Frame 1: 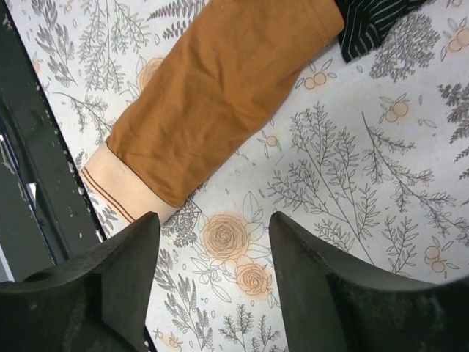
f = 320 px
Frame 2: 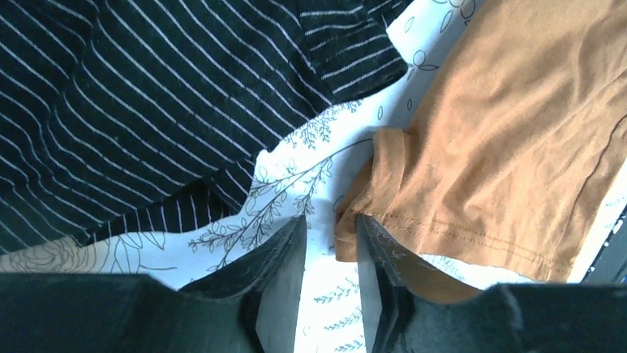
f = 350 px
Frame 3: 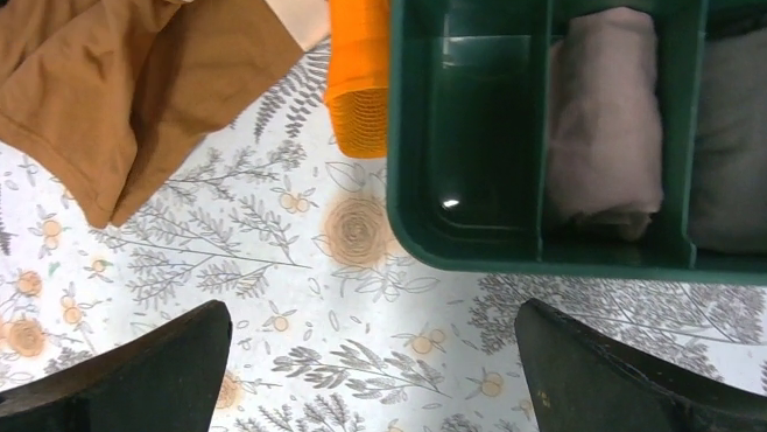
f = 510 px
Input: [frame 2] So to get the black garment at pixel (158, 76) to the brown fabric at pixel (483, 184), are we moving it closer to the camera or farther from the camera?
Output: farther
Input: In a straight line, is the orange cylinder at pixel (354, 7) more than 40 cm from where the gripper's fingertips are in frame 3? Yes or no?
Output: no
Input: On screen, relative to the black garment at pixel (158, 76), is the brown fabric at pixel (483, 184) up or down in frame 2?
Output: down
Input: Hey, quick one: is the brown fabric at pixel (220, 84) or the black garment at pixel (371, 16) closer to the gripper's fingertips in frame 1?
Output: the brown fabric
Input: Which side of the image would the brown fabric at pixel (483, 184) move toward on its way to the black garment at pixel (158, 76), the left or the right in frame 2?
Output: left
